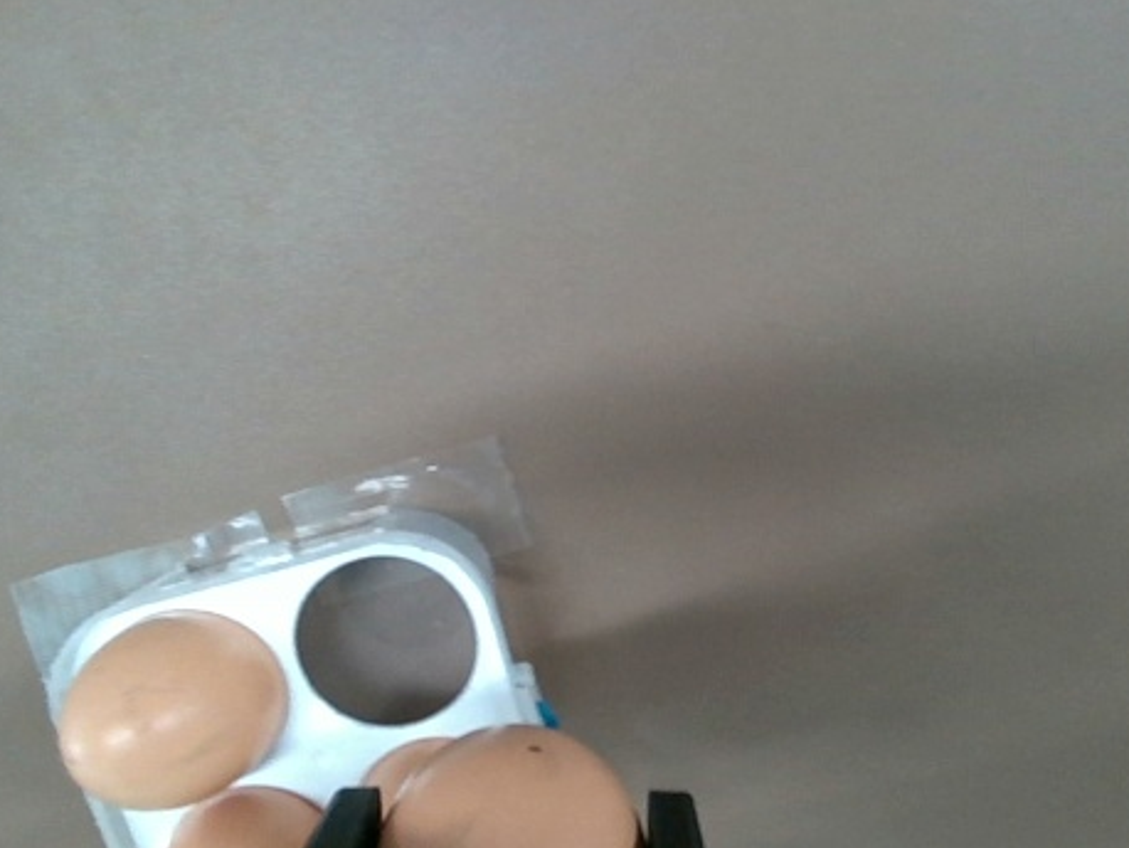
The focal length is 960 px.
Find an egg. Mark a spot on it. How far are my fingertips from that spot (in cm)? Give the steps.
Where the fingertips would meet: pixel (517, 844), depth ≈ 16.4 cm
Egg: pixel (176, 708), depth ≈ 19.3 cm
Ahead = object depth − fingertip depth = 19.3 − 16.4 = 2.9 cm
Right of the fingertips ≈ -7.1 cm
Down from the fingertips ≈ -1.7 cm
Total distance = √(ahead² + right² + down²) = √(2.9² + (-7.1)² + (-1.7)²) = 7.9 cm
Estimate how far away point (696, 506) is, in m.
0.247
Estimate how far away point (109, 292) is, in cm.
23.1
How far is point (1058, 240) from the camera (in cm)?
23.7
